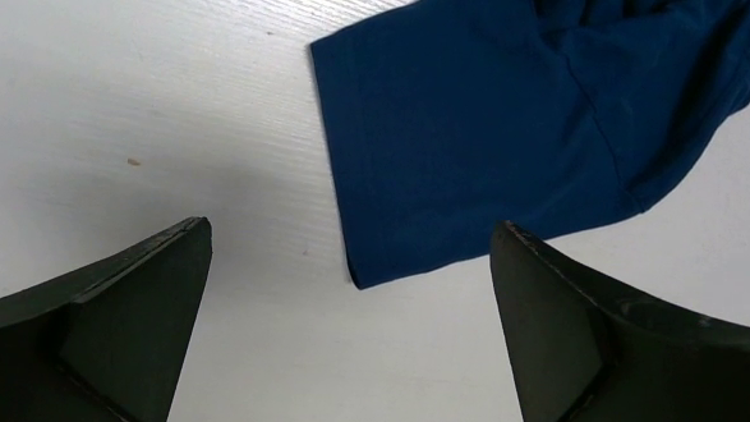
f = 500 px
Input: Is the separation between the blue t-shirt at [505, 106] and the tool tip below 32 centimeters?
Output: yep
